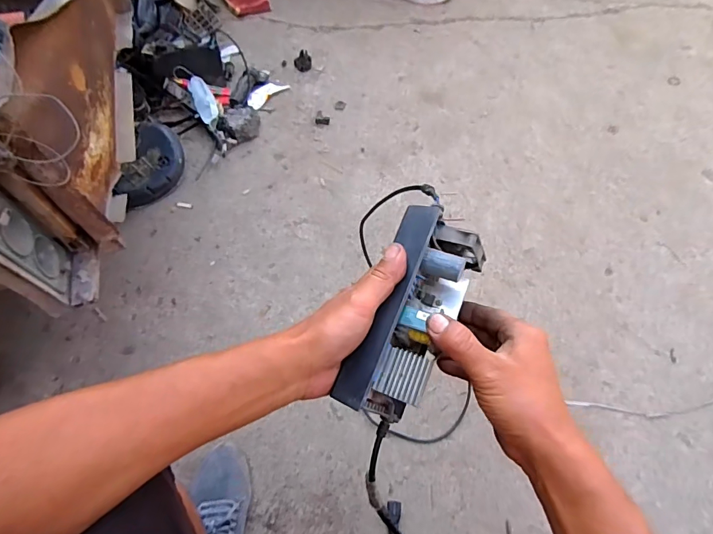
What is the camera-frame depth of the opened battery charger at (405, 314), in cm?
38.8
